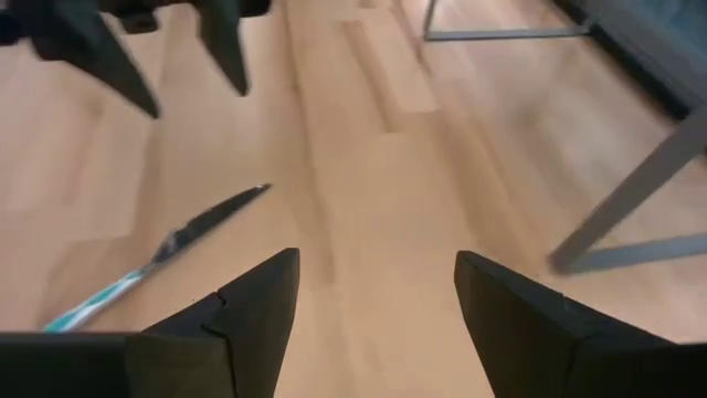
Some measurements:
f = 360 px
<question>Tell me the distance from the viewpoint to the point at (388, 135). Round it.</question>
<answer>0.33 m</answer>
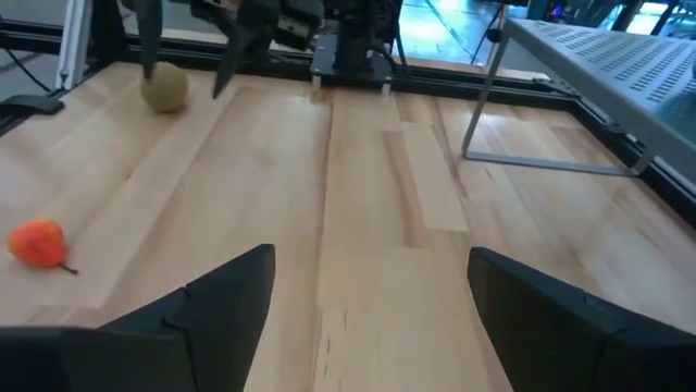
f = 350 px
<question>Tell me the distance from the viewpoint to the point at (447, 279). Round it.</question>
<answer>0.28 m</answer>
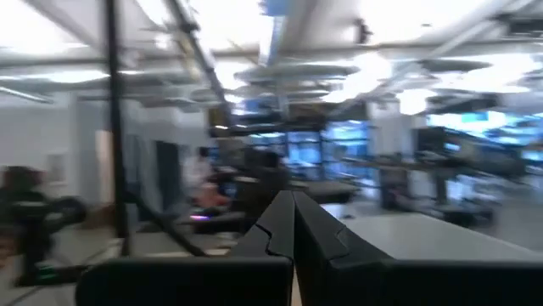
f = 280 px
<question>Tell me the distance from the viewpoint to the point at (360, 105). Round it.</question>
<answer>4.66 m</answer>
